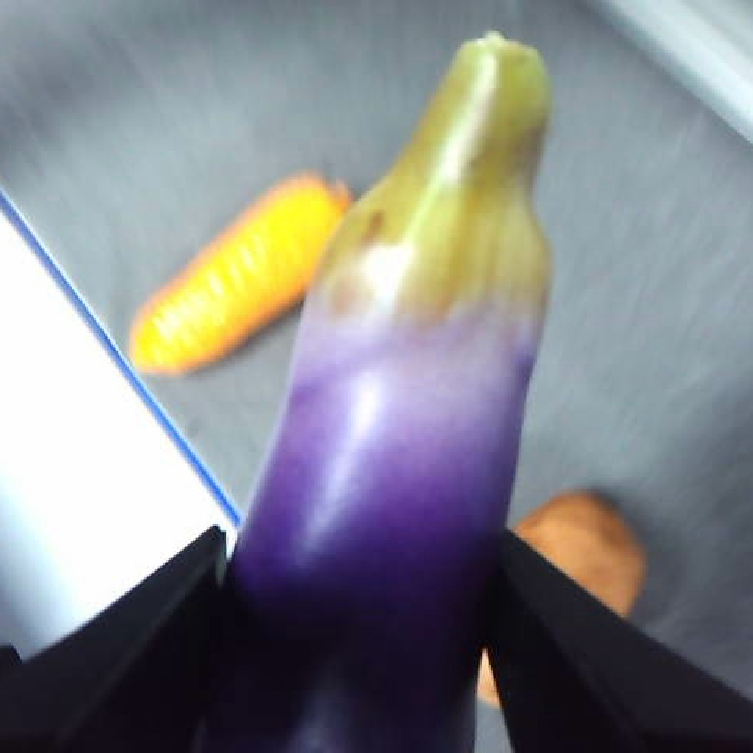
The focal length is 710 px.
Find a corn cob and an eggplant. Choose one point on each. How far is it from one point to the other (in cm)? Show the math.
Corn cob: pixel (237, 275), depth ≈ 34.9 cm
Eggplant: pixel (383, 471), depth ≈ 9.3 cm
Offset across the image ≈ 8.6 cm
Depth offset = 34.9 − 9.3 = 25.6 cm
Distance = √(offset across the image² + depth offset²) = √(8.6² + 25.6²) = 27.0 cm
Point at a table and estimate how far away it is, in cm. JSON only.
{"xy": [711, 312], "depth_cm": 33.4}
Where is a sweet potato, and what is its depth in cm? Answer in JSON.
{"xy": [585, 548], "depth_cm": 29.6}
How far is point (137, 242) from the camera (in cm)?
40.6
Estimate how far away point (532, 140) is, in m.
0.10
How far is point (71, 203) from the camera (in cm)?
42.1
